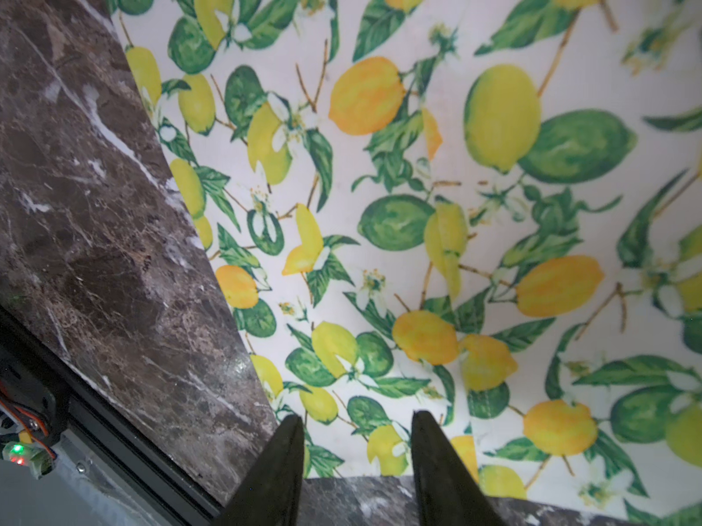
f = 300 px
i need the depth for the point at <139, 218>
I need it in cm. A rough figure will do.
around 16 centimeters
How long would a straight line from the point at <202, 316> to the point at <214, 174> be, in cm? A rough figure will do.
around 8 centimeters
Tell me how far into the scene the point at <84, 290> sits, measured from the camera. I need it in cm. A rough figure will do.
around 20 centimeters
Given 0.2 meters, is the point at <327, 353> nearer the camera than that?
yep
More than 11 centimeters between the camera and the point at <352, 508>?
yep
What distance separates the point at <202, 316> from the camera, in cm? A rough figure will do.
around 16 centimeters
